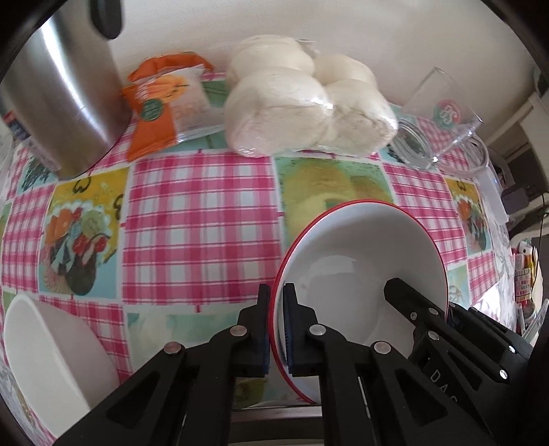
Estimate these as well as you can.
### I'd like to know the distance between the red-rimmed bowl located at (363, 254) and the point at (138, 131).
A straight line from the red-rimmed bowl located at (363, 254) to the point at (138, 131) would be 0.197 m long.

### Work out how far the point at (188, 344) is from the camera's viewpoint.
The camera sees the point at (188, 344) at a depth of 0.123 m.

### How far does the point at (138, 131) lie from the point of view of this shot?
The depth of the point at (138, 131) is 0.127 m.

### Under 0.2 m from the camera, the red-rimmed bowl located at (363, 254)? True or false?
true

### Estimate the camera's range to the point at (181, 131).
The depth of the point at (181, 131) is 0.147 m.

